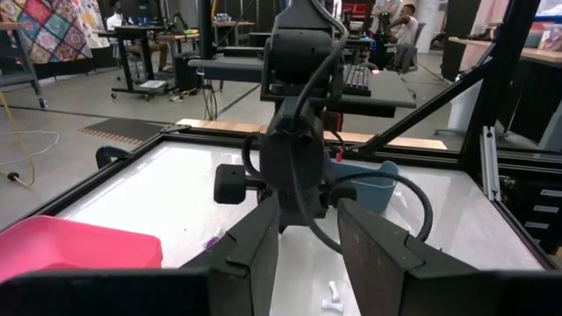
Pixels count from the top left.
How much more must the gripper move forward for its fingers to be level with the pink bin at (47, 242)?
I'd say 196 millimetres.
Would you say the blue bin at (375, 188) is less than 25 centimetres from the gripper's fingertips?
nope
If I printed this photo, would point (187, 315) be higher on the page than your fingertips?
Nope.
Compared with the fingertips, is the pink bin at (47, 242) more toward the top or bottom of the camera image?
The pink bin at (47, 242) is nearer the bottom of the camera image than the fingertips.
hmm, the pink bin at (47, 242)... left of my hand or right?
left
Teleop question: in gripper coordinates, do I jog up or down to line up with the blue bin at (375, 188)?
Move the gripper down.
